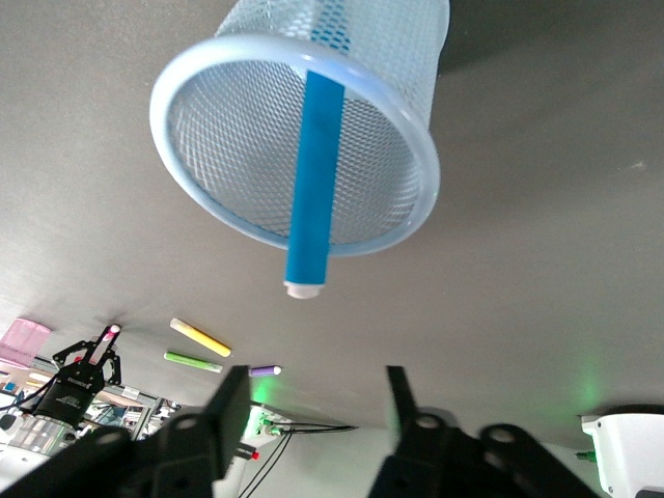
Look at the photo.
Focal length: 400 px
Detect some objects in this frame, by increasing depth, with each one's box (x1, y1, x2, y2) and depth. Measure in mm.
- blue marker: [284, 72, 344, 299]; 123 mm
- white mesh cup: [150, 0, 449, 255]; 149 mm
- yellow marker: [170, 319, 231, 357]; 720 mm
- purple marker: [249, 365, 282, 377]; 764 mm
- green marker: [164, 352, 222, 372]; 882 mm

